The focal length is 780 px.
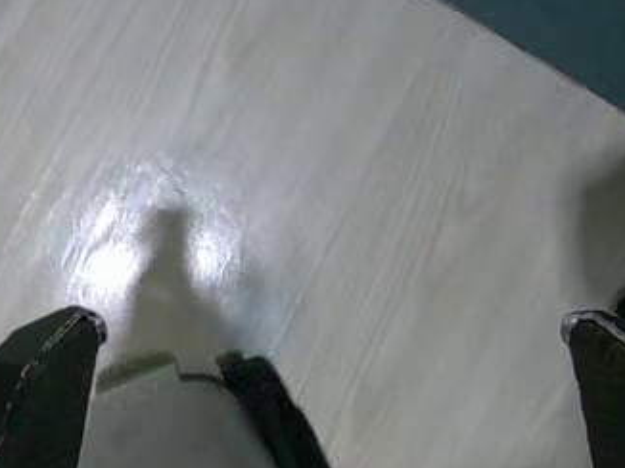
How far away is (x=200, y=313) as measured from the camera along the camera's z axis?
1.682 ft

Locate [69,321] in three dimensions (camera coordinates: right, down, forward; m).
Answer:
(-0.031, 0.012, 0.102)

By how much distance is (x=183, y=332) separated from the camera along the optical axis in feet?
1.679

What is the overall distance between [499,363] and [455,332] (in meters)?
0.037

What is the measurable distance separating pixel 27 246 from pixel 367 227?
0.220 meters

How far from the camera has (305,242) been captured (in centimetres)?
52.3

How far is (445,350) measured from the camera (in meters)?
0.532

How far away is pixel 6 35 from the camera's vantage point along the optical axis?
496 millimetres

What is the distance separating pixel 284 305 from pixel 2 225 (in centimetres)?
18.7

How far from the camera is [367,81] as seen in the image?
0.529 meters

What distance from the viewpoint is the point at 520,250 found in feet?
1.774

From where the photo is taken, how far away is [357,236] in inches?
20.77

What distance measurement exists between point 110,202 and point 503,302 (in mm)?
270

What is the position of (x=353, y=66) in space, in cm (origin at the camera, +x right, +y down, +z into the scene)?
(2.8, -11.0, 52.8)

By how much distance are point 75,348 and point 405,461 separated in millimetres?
455

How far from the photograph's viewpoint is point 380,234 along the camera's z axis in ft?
1.737

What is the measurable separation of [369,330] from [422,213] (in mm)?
86

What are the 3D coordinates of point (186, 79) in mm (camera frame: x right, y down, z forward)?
(-80, -99, 514)
